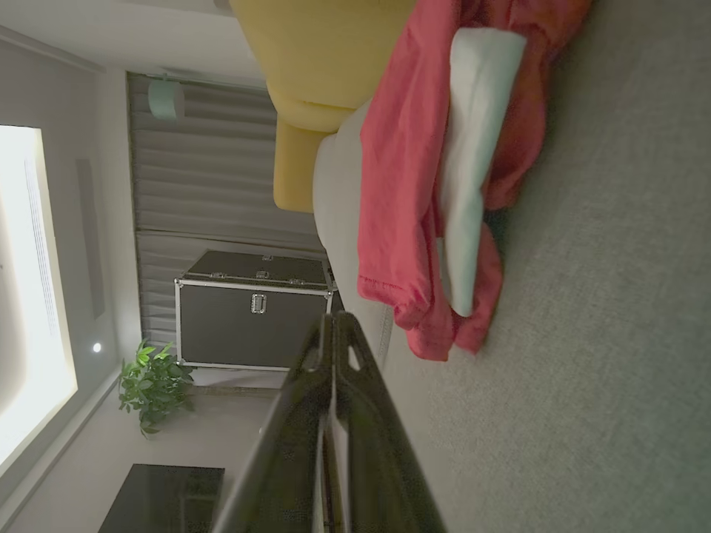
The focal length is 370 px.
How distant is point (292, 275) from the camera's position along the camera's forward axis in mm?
3030

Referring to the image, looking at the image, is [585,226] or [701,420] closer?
[701,420]

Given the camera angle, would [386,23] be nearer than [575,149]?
No

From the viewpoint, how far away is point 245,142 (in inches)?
134.96

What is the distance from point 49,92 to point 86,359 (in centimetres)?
228.9

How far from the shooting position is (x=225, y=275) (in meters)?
2.79

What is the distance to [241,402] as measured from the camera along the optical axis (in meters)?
3.58

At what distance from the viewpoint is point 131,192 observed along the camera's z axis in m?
3.37

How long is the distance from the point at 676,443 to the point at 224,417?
12.360 feet

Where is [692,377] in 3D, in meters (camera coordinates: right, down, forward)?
(0.103, 0.034, 0.112)

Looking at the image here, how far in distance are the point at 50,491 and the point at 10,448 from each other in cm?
42.6

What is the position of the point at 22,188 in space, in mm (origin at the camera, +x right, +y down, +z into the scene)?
(-2229, -532, 2288)

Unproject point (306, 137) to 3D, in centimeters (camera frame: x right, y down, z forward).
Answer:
(-35.3, -91.2, 264.2)

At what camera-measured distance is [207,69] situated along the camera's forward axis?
2721mm

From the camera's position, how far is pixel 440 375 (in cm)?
26.5

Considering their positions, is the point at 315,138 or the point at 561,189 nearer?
the point at 561,189

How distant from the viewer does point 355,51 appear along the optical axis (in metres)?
0.66

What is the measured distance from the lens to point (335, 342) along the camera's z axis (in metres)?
0.09

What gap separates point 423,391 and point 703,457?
0.648 ft

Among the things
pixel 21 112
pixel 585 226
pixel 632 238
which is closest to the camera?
pixel 632 238

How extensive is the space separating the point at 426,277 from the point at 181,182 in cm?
375.3

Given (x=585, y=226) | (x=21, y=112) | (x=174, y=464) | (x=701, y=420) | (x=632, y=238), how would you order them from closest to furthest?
(x=701, y=420) < (x=632, y=238) < (x=585, y=226) < (x=21, y=112) < (x=174, y=464)

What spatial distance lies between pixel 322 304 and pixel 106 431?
2.24 metres
